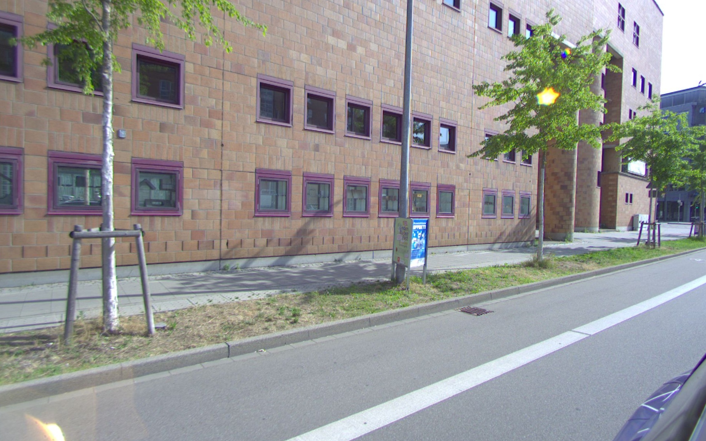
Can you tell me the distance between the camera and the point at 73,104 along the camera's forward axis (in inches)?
249

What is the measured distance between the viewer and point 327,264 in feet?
30.0

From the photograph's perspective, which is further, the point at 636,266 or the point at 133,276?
the point at 636,266

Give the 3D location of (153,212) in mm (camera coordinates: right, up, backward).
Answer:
(-3759, 155, -7158)

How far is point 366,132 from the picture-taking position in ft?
33.7

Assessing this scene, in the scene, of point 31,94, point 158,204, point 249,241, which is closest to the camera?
point 31,94

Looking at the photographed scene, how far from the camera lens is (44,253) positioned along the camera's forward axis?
6.20 meters

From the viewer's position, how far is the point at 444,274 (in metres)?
8.42

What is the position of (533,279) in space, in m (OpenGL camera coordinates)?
(3.94, -1.23, -8.48)

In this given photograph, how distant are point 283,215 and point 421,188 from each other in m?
4.97

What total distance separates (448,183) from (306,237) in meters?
5.41

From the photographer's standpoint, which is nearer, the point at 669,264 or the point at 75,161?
the point at 75,161

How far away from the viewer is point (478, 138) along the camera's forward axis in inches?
517

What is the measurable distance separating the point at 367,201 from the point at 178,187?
4.75 metres

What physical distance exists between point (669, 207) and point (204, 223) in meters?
91.1

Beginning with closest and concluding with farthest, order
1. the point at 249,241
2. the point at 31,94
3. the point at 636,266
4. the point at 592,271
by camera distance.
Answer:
1. the point at 31,94
2. the point at 249,241
3. the point at 592,271
4. the point at 636,266

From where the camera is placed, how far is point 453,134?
40.8 ft

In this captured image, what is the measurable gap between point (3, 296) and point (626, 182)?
3707 cm

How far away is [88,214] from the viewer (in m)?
6.55

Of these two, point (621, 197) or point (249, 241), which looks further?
point (621, 197)

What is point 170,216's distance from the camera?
7347mm

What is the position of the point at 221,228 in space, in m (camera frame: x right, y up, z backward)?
(-2.75, -0.16, -7.95)

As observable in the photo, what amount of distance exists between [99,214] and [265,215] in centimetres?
314
